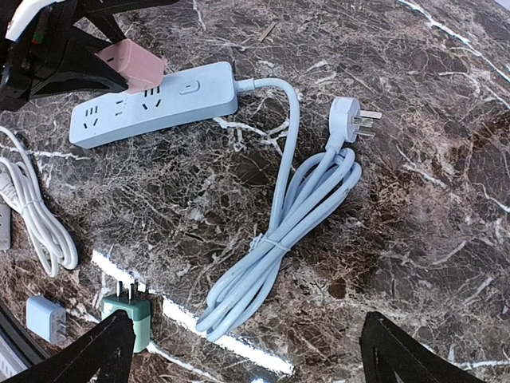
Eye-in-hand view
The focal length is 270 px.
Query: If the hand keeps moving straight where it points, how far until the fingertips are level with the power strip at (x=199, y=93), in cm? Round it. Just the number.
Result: 17
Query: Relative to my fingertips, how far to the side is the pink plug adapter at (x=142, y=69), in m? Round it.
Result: left 0.08
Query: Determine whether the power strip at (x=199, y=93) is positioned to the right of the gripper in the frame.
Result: No.
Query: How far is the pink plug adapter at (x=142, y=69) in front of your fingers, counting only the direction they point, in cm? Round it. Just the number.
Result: 14
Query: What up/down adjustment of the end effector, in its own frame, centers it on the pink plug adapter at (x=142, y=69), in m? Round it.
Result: up 0.09
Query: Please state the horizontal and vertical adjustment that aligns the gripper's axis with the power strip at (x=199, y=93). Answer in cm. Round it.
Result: left 4 / up 7
